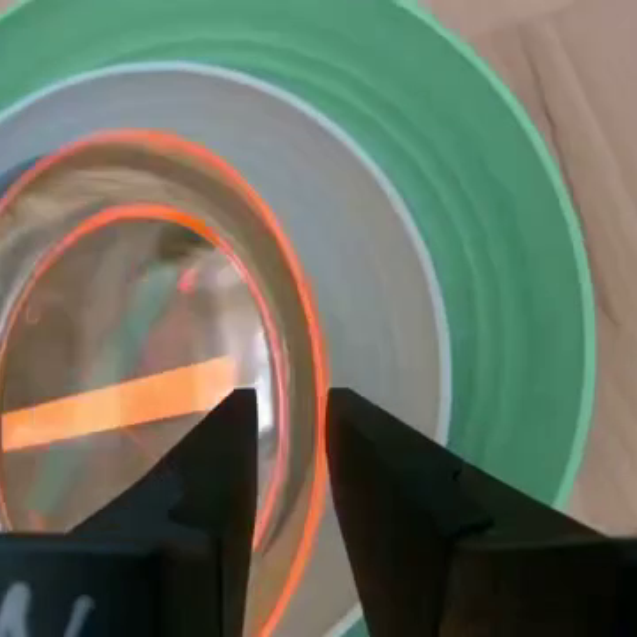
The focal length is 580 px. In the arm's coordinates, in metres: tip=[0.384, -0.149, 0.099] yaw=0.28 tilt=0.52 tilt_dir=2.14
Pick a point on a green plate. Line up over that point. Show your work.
Green plate: at (517, 230)
Going straight down, the gripper lands at: (308, 420)
Error right in the picture ~ 0.061 m
Error up in the picture ~ 0.052 m
Picture right, in the arm's axes = (cos(yaw), sin(yaw)) = (cos(0.28), sin(0.28)) = (0.961, 0.276)
Picture up, in the arm's axes = (-sin(yaw), cos(yaw)) = (-0.276, 0.961)
Move = error right * picture right + error up * picture up = 0.061 * (0.961, 0.276) + 0.052 * (-0.276, 0.961) = (0.044, 0.067) m
Target = tip + move = (0.384, -0.149) + (0.044, 0.067) = (0.428, -0.082) m
Distance to move = sqrt(0.044**2 + 0.067**2) = 0.080 m
Lined up already (within 0.02 m)? 0.080 >= 0.02, so no
